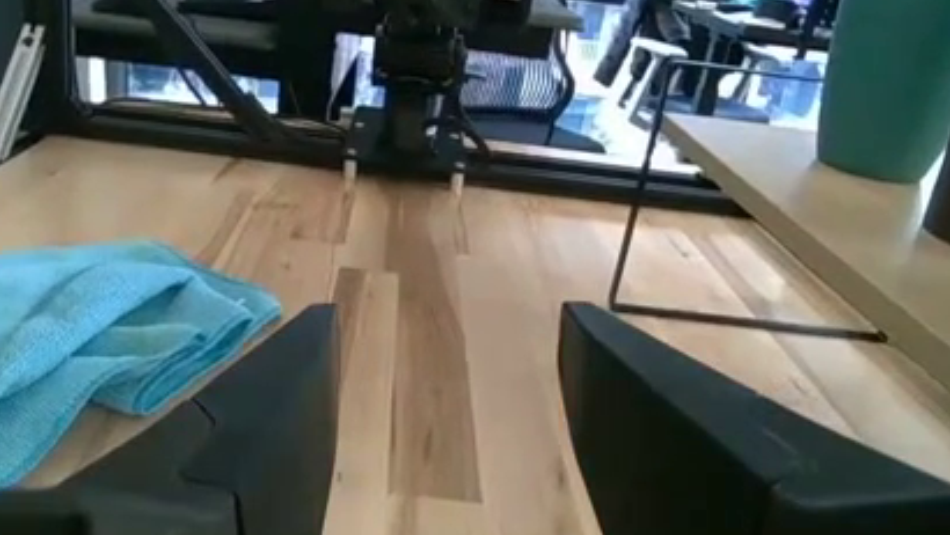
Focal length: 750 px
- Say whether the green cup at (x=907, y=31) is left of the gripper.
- Nope
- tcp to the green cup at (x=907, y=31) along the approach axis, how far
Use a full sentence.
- For the fingertips to be even with the green cup at (x=907, y=31), the arm must advance 27.3 cm.
